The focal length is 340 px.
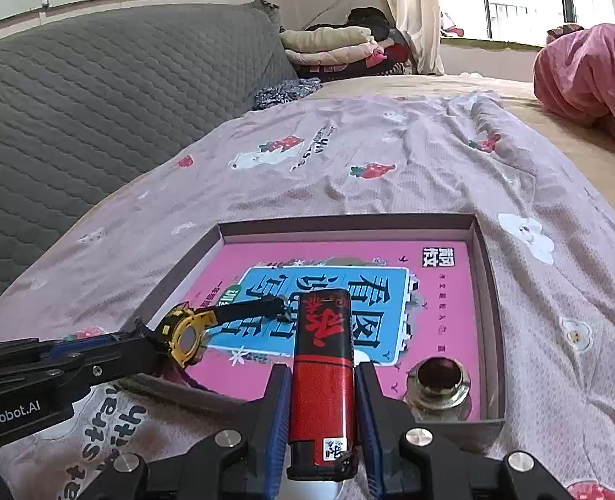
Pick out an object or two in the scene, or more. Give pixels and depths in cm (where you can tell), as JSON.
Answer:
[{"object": "tray", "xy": [488, 298], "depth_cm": 22.8}, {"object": "grey headboard", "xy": [26, 122]}]

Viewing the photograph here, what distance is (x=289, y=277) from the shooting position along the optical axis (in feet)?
1.096

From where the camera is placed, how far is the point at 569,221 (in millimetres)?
300

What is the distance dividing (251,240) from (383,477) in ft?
1.192

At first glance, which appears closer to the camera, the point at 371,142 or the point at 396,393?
the point at 396,393

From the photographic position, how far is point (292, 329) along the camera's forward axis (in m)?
0.270

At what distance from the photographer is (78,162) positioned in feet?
2.222

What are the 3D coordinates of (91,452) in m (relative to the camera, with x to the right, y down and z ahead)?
(-0.184, 0.160, 0.200)

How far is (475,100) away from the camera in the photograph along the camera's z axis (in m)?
0.738

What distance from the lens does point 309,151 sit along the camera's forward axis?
0.654 meters

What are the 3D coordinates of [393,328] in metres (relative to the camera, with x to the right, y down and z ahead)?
(0.065, 0.059, 0.248)

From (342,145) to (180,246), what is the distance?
36.9 cm

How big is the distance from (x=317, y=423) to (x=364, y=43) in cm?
198.8

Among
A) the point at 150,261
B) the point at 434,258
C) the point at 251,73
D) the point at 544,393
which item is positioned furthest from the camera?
the point at 251,73

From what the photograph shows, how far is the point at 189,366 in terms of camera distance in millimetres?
258

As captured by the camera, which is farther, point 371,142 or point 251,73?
point 251,73

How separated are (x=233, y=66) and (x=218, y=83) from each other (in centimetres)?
15.9

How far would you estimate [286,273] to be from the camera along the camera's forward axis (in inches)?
13.37
